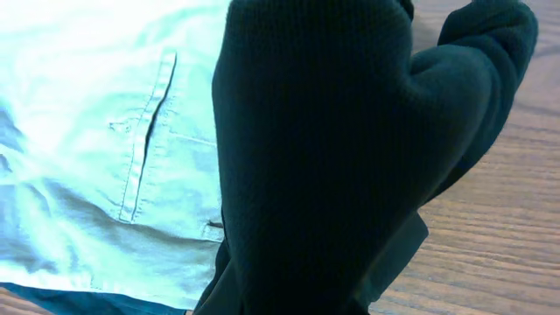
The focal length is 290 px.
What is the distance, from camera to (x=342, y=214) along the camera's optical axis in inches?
2.46

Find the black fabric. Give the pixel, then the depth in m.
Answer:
(324, 157), 0.060 m

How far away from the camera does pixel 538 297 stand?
210 mm

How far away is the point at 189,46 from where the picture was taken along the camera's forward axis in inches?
8.12

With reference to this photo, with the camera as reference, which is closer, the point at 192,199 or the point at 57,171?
the point at 192,199

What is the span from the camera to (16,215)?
213 mm

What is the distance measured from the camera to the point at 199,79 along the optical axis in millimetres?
206

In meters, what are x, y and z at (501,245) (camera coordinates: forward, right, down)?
(0.221, 0.173, 0.069)

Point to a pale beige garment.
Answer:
(106, 131)

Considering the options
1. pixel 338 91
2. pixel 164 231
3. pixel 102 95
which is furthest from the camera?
pixel 102 95

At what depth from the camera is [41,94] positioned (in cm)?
22.4

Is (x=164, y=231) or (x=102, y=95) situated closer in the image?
(x=164, y=231)

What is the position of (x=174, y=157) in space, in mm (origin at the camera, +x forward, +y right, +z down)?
(200, -76, 0)

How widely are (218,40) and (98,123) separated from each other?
0.378ft

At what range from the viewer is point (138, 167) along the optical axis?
0.671ft

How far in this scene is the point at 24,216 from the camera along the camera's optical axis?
0.212 m

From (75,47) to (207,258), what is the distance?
0.614ft

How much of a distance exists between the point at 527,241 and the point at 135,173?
0.304 metres

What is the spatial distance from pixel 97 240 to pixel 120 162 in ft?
0.188
